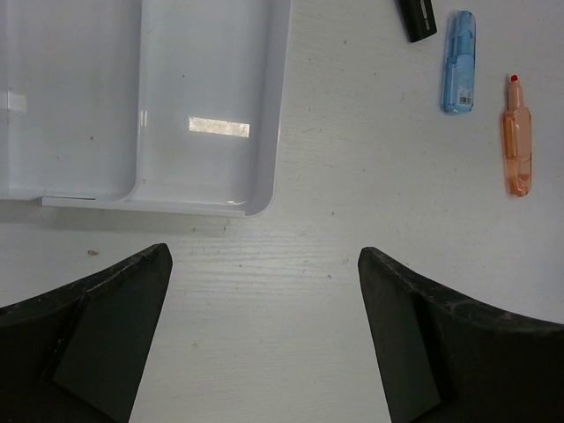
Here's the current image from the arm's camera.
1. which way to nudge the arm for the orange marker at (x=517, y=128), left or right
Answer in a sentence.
Aligning the TCP with the orange marker at (x=517, y=128) requires a shift to the right.
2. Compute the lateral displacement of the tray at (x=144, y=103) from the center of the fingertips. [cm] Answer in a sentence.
Taken left-right from the claw, the tray at (x=144, y=103) is located 8.4cm left.
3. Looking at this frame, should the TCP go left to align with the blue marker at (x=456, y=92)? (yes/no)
No.
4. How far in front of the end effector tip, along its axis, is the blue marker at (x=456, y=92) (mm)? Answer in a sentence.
The fingertips would come level with the blue marker at (x=456, y=92) after a forward move of 191mm.
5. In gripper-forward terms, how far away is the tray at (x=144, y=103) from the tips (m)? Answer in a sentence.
Counting only the direction the gripper points, the tray at (x=144, y=103) is ahead of the jaw tips by 0.123m.
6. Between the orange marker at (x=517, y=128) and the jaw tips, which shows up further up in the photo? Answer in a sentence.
In the photo, the orange marker at (x=517, y=128) appears further up.
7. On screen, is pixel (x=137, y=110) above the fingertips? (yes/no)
Yes.
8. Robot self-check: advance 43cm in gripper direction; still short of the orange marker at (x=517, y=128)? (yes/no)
No.
